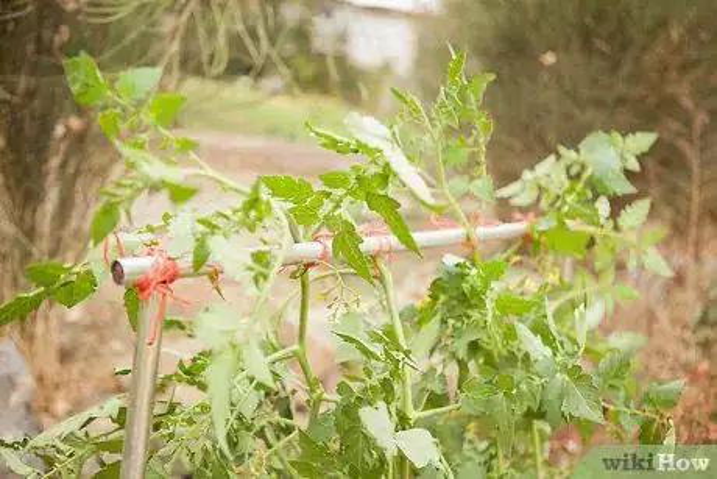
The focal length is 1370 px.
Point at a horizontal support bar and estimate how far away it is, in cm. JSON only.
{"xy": [315, 250], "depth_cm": 162.2}
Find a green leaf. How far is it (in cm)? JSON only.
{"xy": [222, 392], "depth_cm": 138.4}
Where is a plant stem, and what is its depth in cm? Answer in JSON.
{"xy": [303, 344], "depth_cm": 172.1}
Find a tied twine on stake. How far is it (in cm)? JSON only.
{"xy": [158, 281], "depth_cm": 149.1}
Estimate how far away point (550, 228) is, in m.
2.263
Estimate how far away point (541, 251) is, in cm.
233.7
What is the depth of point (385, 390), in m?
1.692
